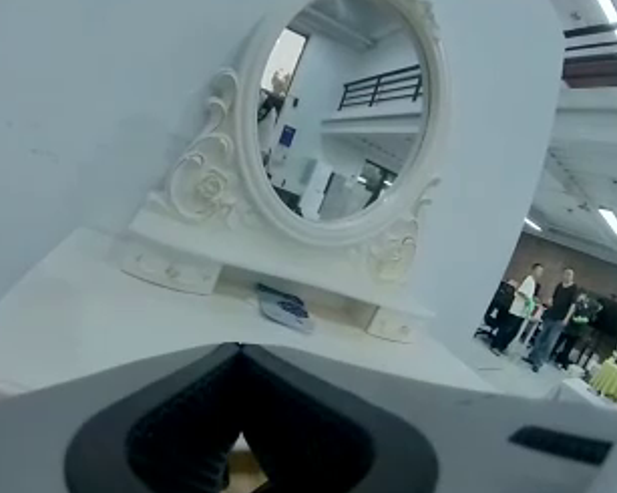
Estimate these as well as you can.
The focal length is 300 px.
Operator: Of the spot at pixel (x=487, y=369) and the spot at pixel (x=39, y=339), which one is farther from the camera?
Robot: spot at pixel (x=487, y=369)
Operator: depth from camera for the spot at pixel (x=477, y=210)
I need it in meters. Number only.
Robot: 0.948
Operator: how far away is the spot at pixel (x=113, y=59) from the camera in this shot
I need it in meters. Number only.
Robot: 0.458
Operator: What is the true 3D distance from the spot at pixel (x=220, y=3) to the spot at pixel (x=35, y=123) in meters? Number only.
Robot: 0.480
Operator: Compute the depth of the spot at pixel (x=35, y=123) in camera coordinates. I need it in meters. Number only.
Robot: 0.436
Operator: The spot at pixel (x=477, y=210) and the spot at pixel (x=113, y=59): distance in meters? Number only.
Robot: 1.085
